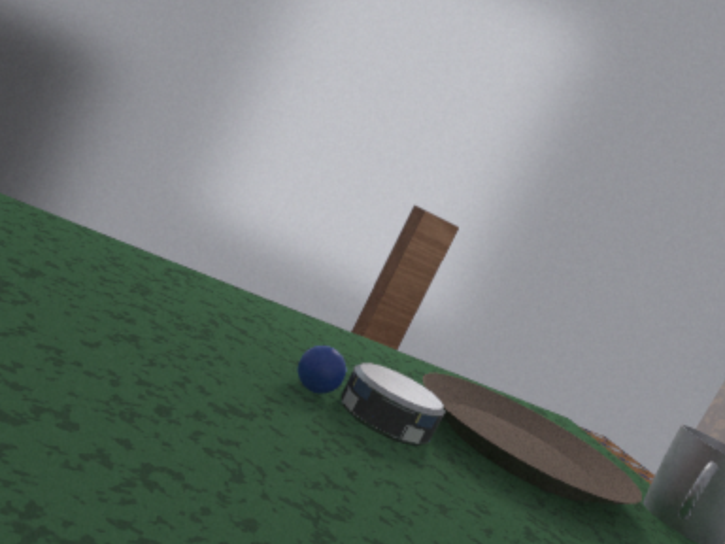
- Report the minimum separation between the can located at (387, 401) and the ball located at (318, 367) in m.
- 0.005 metres.
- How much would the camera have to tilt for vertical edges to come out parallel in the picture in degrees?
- 6 deg.
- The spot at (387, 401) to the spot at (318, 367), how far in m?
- 0.062 metres.
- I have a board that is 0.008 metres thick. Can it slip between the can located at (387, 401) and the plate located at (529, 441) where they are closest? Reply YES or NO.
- YES.
